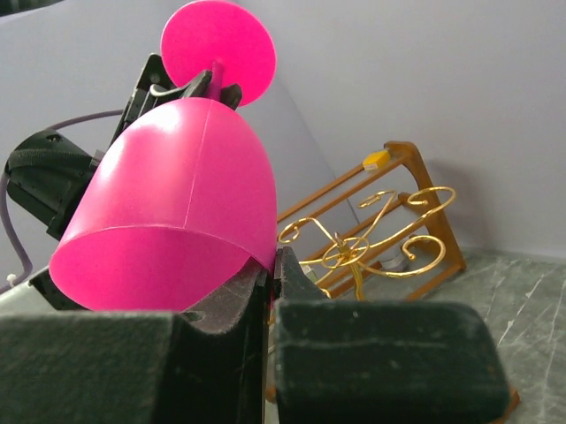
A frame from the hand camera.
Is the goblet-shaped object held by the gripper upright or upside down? Upside down and tilted
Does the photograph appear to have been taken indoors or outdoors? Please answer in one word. Indoors
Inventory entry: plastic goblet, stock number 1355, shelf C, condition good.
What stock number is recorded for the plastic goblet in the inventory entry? The recorded stock number is 1355.
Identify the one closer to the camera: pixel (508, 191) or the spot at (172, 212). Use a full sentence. Between pixel (508, 191) and the spot at (172, 212), the one that comes first in depth is the spot at (172, 212).
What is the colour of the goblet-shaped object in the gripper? Bright pink
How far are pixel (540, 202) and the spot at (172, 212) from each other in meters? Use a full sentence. Between pixel (540, 202) and the spot at (172, 212), the distance is 0.716 m.
